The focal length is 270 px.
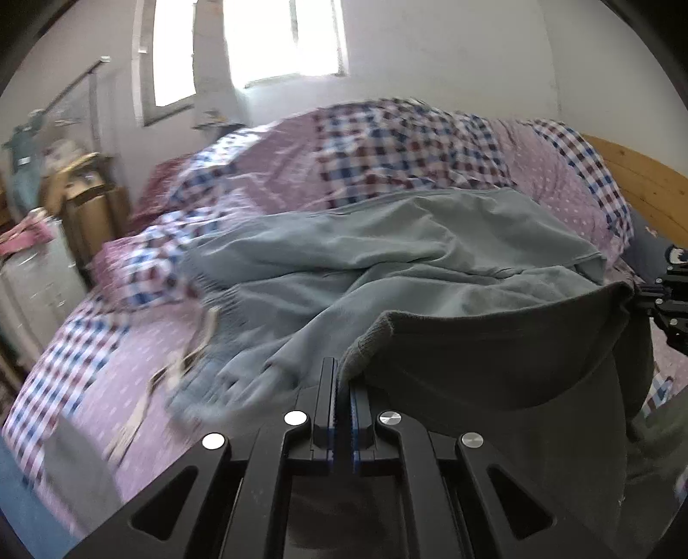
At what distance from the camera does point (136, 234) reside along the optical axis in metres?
0.64

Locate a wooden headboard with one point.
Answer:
(645, 189)

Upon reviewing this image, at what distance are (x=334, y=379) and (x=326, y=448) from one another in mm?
35

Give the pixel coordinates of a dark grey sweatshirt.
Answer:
(495, 366)

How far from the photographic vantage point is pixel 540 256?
1.396 feet

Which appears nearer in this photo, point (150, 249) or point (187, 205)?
point (150, 249)

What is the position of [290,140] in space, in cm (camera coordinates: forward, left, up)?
(56.6, 11.8, 39.1)

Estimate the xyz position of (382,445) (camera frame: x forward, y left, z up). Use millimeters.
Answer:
(67, -13, -42)

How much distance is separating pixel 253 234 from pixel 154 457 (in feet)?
1.13

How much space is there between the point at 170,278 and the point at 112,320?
0.18 meters

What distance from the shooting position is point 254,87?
0.79 m

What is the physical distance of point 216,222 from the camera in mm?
456

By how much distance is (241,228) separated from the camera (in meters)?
0.40

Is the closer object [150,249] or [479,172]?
[150,249]

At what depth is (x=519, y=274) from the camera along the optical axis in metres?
0.37

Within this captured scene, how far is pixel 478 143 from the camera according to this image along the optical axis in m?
0.61

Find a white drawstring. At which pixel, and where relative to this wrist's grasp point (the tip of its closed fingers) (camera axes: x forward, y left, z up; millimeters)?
(181,366), offset (157, 201, -52)

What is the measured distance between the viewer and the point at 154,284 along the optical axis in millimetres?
400

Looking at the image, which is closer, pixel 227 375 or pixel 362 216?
pixel 227 375

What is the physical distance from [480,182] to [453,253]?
29.6 cm
